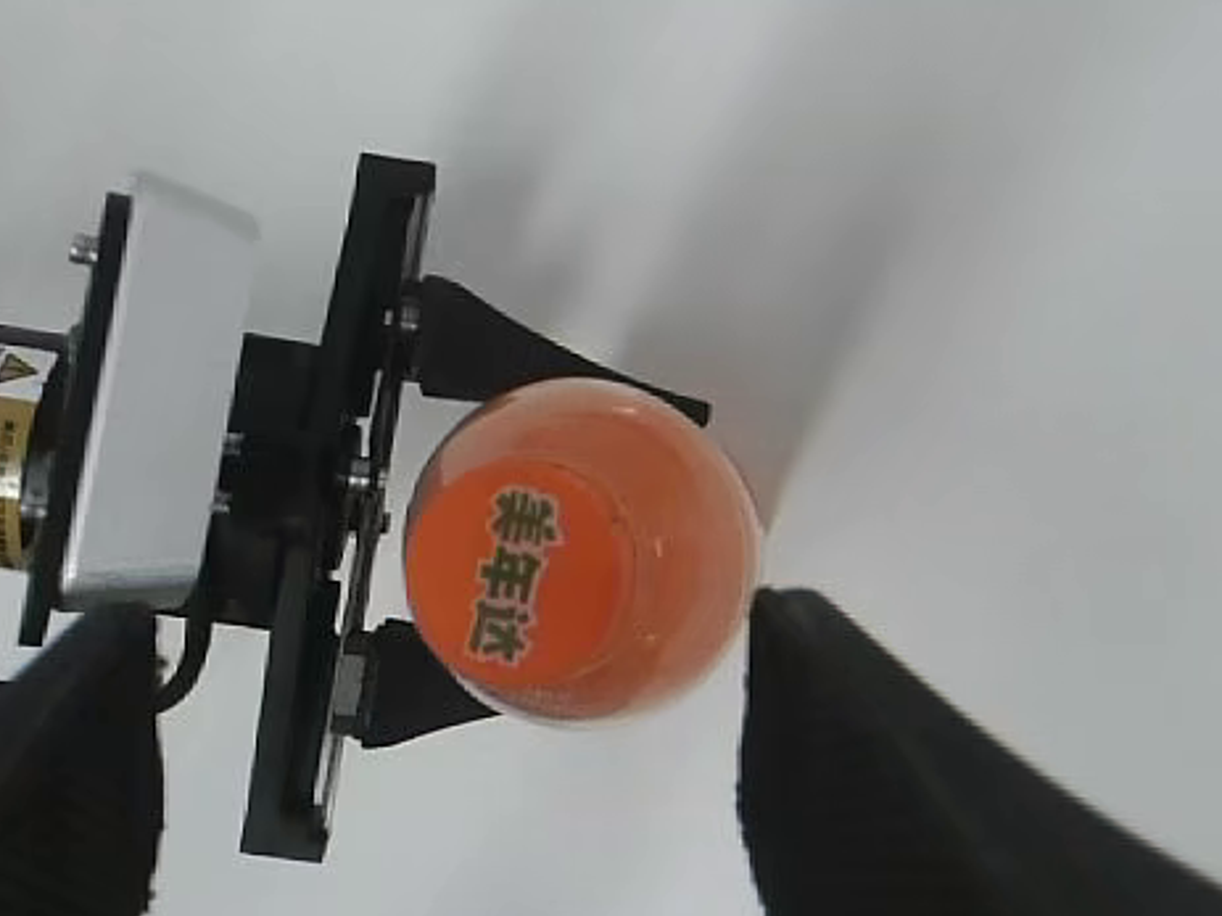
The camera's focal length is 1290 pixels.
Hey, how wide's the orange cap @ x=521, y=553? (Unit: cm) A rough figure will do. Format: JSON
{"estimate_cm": 3}

